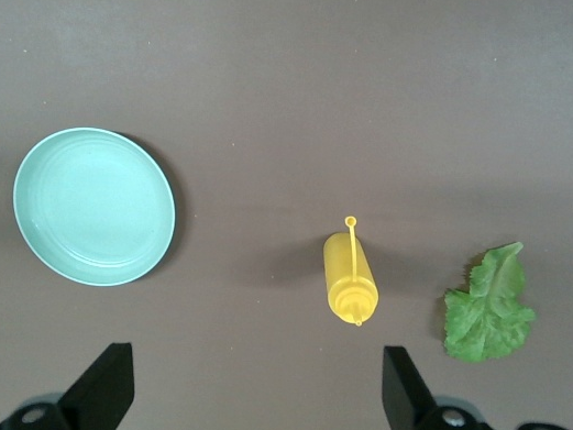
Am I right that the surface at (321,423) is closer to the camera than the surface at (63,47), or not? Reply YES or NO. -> NO
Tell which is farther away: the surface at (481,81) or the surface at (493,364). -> surface at (493,364)
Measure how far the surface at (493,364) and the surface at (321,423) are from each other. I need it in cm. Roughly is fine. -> 25
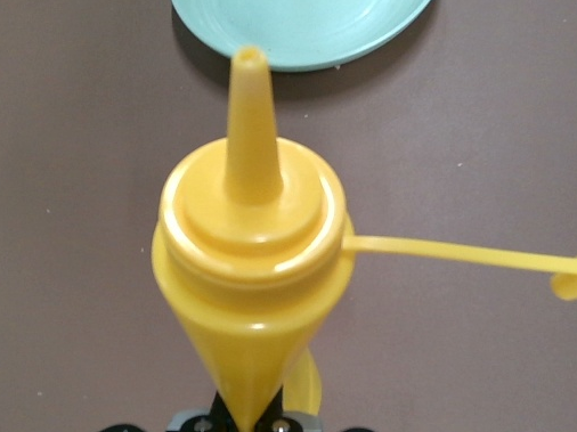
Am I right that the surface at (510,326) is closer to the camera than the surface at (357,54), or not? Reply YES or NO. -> YES
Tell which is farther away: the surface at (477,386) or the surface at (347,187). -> surface at (347,187)
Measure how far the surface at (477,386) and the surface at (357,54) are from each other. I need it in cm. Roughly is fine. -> 21
